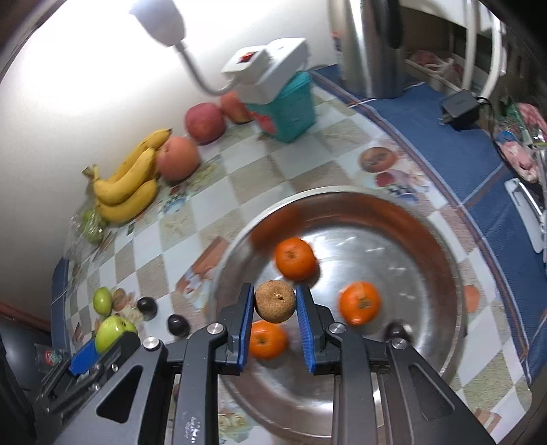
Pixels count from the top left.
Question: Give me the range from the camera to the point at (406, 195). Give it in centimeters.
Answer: 19.6 centimeters

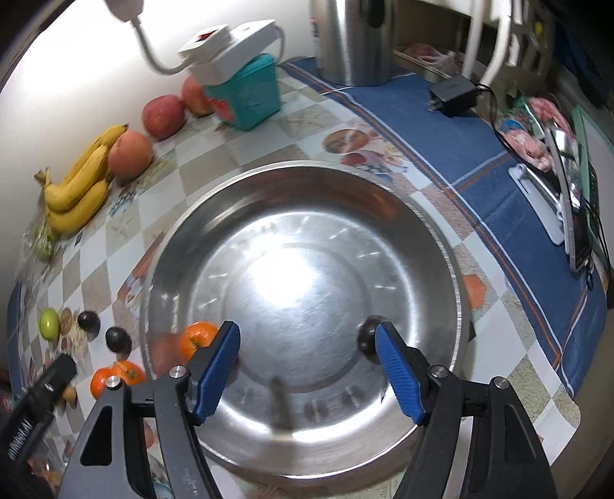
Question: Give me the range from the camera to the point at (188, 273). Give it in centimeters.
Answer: 18.3 centimeters

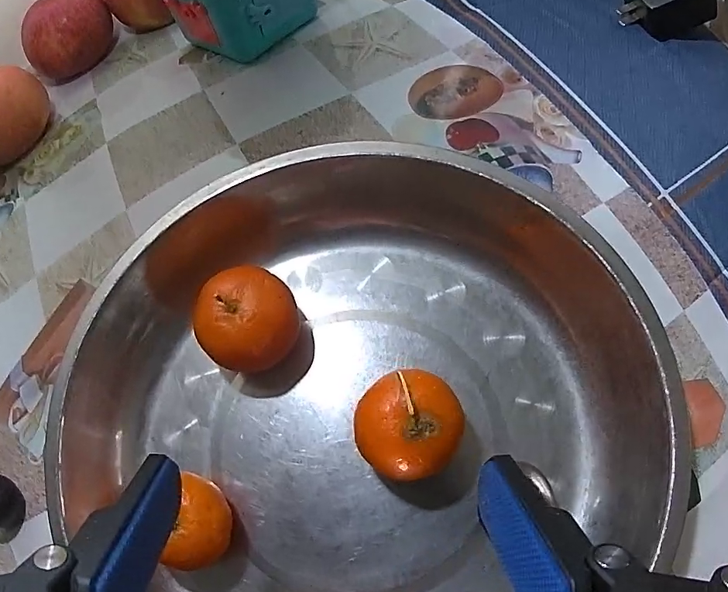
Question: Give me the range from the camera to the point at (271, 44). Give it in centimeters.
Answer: 26.0 centimeters

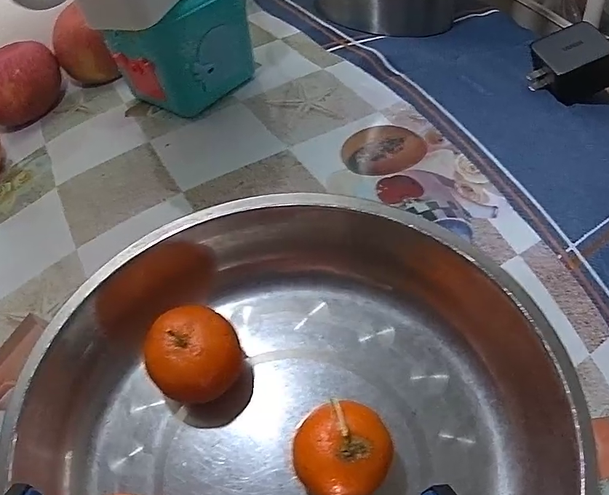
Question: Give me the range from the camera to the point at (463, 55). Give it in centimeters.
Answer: 32.8 centimeters

